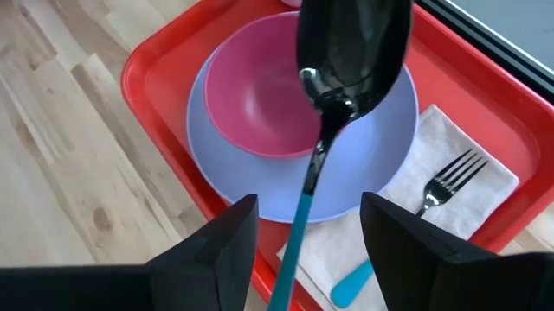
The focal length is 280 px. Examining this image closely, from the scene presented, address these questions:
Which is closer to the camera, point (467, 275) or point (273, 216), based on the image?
point (467, 275)

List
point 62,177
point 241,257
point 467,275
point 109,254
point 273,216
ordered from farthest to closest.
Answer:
1. point 62,177
2. point 109,254
3. point 273,216
4. point 241,257
5. point 467,275

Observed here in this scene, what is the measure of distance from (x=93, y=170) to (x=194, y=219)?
0.157 metres

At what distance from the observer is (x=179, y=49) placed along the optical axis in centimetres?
39.8

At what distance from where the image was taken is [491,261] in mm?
47

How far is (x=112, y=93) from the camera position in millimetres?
392

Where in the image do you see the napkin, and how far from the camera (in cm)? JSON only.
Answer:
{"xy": [394, 191], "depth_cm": 30.2}

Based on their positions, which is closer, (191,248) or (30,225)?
(191,248)

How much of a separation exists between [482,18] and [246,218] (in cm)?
42.6

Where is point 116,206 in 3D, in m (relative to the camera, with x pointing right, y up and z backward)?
(-0.203, -0.061, -0.340)

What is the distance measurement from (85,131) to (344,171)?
347 mm

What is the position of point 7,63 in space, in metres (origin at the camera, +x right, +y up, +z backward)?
(-0.431, 0.146, -0.436)

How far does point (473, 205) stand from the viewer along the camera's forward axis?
11.27 inches

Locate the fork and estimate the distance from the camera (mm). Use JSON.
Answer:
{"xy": [446, 180], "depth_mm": 295}

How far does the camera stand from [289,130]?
1.041ft

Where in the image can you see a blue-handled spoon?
(355, 52)

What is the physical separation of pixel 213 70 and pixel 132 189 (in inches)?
7.16

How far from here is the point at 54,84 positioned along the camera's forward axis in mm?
412

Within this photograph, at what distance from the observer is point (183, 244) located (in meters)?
0.066

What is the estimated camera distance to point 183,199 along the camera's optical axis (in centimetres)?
33.2
